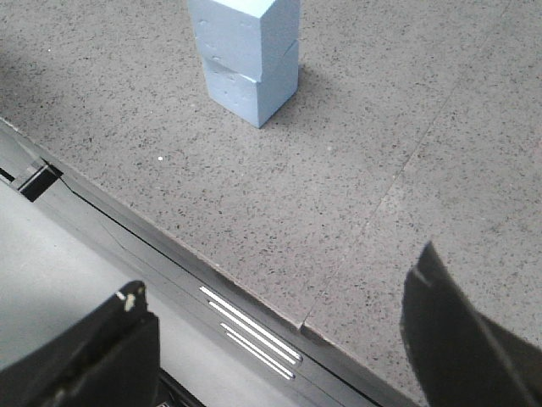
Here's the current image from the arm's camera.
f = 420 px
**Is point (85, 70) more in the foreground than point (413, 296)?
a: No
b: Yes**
a

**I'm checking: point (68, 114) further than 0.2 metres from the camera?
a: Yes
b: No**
a

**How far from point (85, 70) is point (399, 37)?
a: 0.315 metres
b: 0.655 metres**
a

